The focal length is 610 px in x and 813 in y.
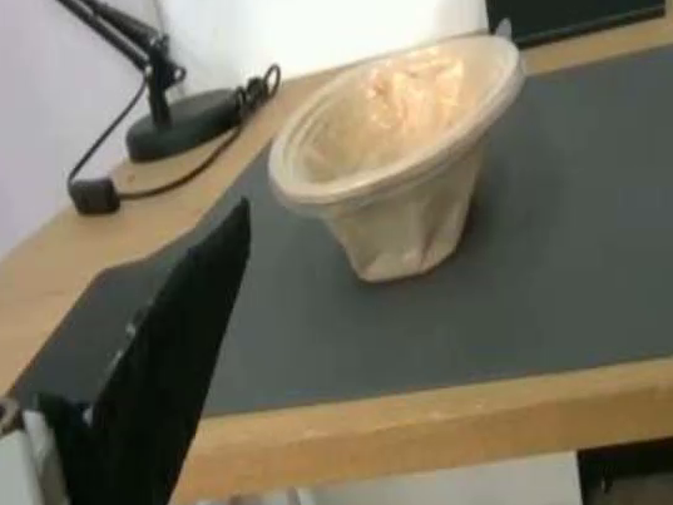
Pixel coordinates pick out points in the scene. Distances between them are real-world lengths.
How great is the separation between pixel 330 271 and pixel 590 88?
277 millimetres

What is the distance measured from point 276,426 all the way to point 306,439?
1.9cm

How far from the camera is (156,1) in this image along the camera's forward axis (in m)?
0.945

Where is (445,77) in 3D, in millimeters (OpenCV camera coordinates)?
(79, -95, 435)

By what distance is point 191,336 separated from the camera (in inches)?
4.19

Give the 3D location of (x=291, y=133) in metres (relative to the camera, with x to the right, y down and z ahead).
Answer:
(-0.027, -0.056, 0.391)

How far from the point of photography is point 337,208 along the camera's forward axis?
30.4cm

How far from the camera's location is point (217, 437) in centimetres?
31.8

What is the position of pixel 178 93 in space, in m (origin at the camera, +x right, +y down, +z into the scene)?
(-0.233, -0.181, 0.969)

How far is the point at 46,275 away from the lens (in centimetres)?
56.8

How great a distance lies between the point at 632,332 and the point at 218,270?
0.216 meters

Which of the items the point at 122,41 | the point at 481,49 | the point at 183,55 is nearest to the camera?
the point at 481,49

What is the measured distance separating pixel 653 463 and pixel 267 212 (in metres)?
1.024

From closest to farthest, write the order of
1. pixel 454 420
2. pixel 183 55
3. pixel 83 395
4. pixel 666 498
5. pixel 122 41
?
1. pixel 83 395
2. pixel 454 420
3. pixel 122 41
4. pixel 183 55
5. pixel 666 498

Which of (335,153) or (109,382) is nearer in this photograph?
(109,382)

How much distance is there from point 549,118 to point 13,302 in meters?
0.451

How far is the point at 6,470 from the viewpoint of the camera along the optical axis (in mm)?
75

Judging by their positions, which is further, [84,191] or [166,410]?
[84,191]

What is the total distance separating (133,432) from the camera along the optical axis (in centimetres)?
9.1

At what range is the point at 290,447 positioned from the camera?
30.1 centimetres

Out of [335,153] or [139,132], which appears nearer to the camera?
[335,153]

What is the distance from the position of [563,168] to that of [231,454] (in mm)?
257

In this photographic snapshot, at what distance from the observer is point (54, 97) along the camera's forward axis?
1004 mm
